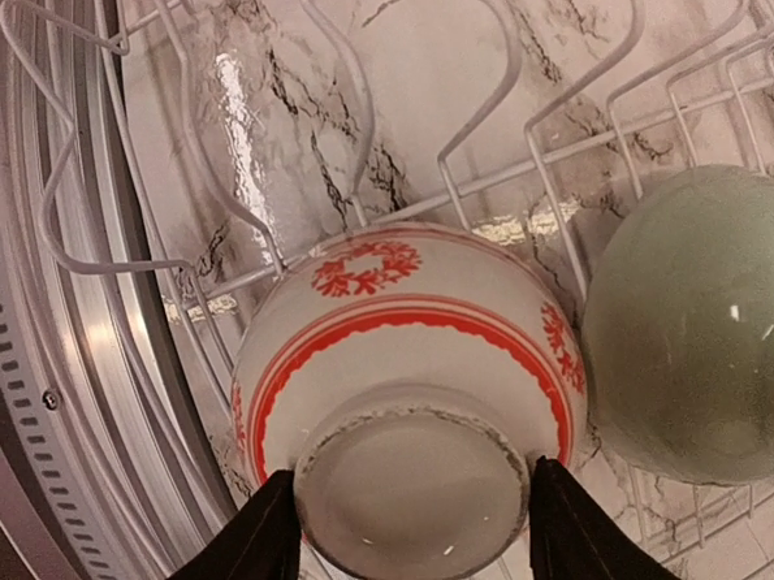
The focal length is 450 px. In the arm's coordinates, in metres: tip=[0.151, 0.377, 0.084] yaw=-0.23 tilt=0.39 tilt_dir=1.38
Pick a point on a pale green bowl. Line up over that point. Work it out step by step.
Pale green bowl: pixel (707, 332)
Spot straight below the gripper: (411, 492)
Offset right in the picture ≈ 0.076 m
Offset up in the picture ≈ 0.033 m
Picture right, in the arm's axes = (cos(yaw), sin(yaw)) = (cos(-0.23), sin(-0.23)) = (0.974, -0.228)
Picture up, in the arm's axes = (-sin(yaw), cos(yaw)) = (0.228, 0.974)
Move = offset right × picture right + offset up × picture up = 0.076 × (0.974, -0.228) + 0.033 × (0.228, 0.974) = (0.082, 0.015) m
New position = tip + move = (0.151, 0.377) + (0.082, 0.015) = (0.233, 0.392) m
Length of the move = √(0.082² + 0.015²) = 0.083 m
Already lined up (within 0.02 m)? 0.083 ≥ 0.02, so no
